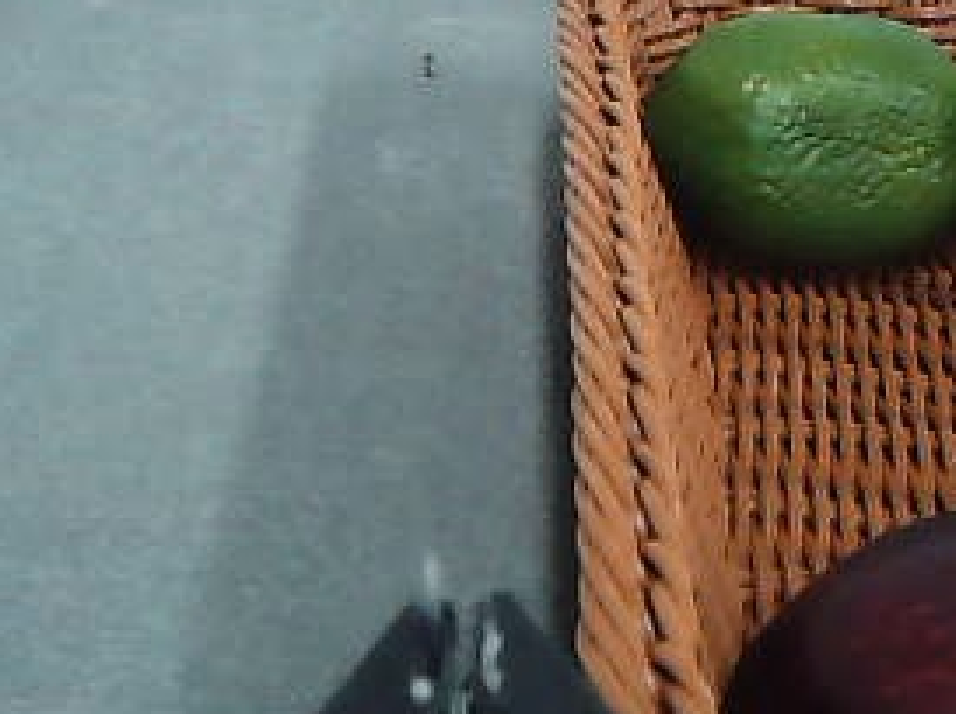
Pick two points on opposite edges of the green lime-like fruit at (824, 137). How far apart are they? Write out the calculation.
Actual span ≈ 5.6 cm
Opposite edges: (818, 13), (831, 265)
Apparent span = √((831 - 818)² + (265 - 13)²) = 252 px
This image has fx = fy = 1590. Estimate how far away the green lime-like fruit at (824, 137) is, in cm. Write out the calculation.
Depth = focal length × actual span / apparent span = 1590 × 5.6 / 252 = 35.3 cm
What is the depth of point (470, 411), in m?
0.334
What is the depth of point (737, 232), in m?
0.352
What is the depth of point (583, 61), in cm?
33.5
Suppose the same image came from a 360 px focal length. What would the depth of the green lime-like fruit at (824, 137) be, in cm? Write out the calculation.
Depth = focal length × actual span / apparent span = 360 × 5.6 / 252 = 8.0 cm
